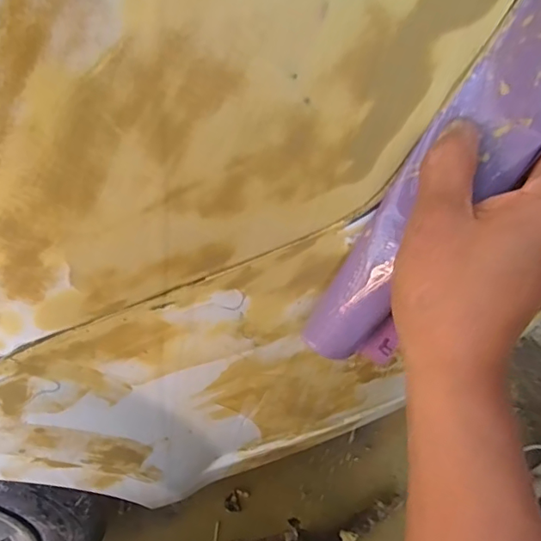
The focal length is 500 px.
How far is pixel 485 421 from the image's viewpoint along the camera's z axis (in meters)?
0.260

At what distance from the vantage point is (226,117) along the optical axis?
0.269 m

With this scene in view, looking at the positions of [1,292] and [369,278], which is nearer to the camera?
[1,292]

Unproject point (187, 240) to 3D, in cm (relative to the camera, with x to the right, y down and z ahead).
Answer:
(-5.2, -1.6, 30.7)

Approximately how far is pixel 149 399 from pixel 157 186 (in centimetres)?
20.8

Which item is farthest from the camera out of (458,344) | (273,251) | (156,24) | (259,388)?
(259,388)

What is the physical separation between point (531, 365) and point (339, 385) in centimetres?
91.1

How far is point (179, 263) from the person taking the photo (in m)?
0.319

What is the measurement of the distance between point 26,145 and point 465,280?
22.1cm

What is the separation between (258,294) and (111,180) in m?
0.139

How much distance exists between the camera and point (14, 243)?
26.9 cm

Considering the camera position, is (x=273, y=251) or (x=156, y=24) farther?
(x=273, y=251)

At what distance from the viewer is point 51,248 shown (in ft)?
0.912

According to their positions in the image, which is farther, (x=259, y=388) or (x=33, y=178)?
(x=259, y=388)

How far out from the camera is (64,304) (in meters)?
0.308

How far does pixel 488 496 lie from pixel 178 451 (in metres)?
0.311

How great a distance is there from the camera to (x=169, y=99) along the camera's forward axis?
25.2 centimetres

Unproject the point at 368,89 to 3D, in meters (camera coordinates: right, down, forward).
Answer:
(0.046, -0.088, 0.292)

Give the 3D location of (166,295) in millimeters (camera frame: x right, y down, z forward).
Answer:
(-72, 18, 335)

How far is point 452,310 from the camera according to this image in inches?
10.52

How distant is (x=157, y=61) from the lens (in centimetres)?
24.1

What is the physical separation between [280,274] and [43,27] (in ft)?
0.660

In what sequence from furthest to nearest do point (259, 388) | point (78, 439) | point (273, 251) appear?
point (259, 388), point (78, 439), point (273, 251)
